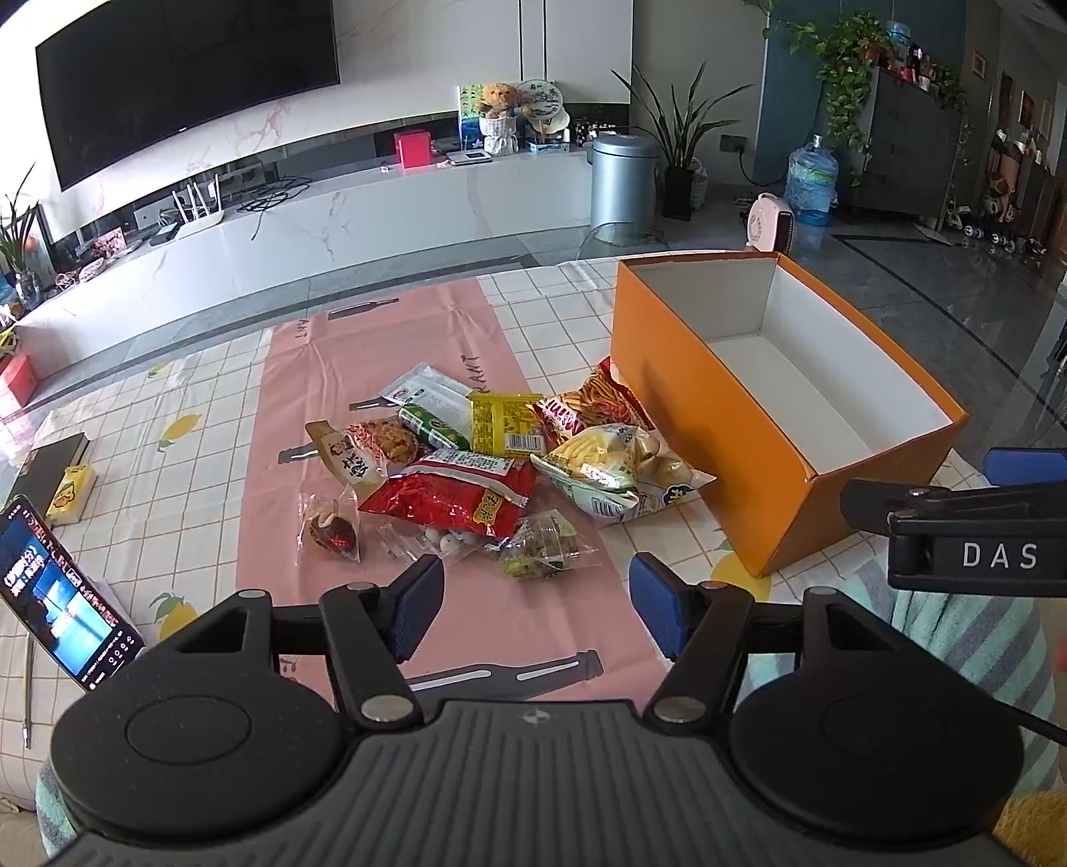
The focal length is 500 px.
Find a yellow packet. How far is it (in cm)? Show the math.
Pixel: (505, 425)
Edges: (472, 425), (541, 425)
Apparent size = 541 - 472 = 69 px
Real size ~ 6.1 cm
Distance from the camera = focal length * real size / apparent size = 500 * 6.1 / 69 = 44.2 cm
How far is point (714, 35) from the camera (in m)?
1.608
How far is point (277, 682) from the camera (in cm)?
6.0
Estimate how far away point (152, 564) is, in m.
0.347
